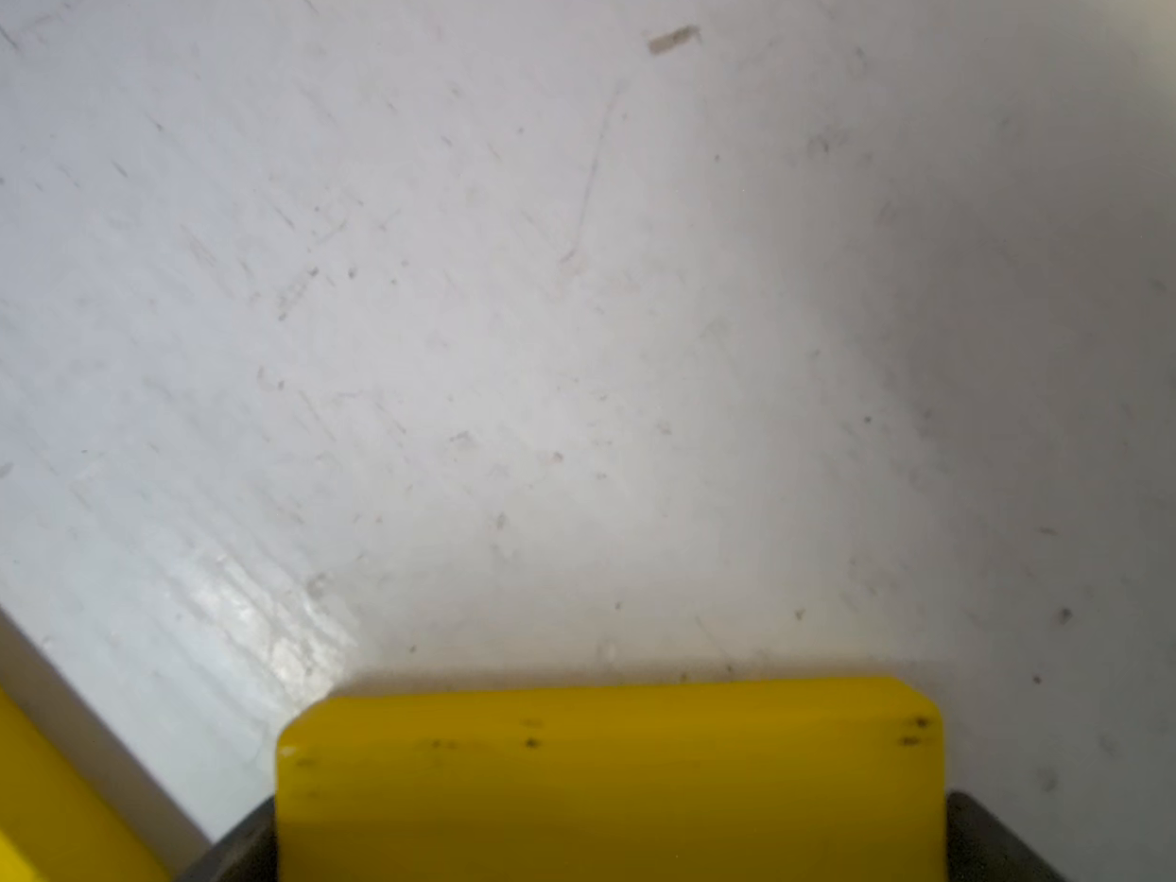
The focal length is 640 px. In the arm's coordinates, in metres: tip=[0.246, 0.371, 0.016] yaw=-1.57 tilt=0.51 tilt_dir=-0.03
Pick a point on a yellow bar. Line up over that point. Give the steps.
Yellow bar: at (640, 813)
Spot straight below the gripper: (622, 831)
Gap right in the picture ≈ 0.002 m
Gap up in the picture ≈ 0.007 m
Picture right, in the arm's axes = (cos(yaw), sin(yaw)) = (cos(-1.57), sin(-1.57)) = (0.001, -1.000)
Picture up, in the arm's axes = (-sin(yaw), cos(yaw)) = (1.000, 0.001)
Move = gap right × picture right + gap up × picture up = 0.002 × (0.001, -1.000) + 0.007 × (1.000, 0.001) = (0.007, -0.002) m
Target = tip + move = (0.246, 0.371) + (0.007, -0.002) = (0.253, 0.369) m
Distance to move = √(0.007² + (-0.002)²) = 0.007 m
Already lined up (within 0.02 m)? 0.007 < 0.02, so yes
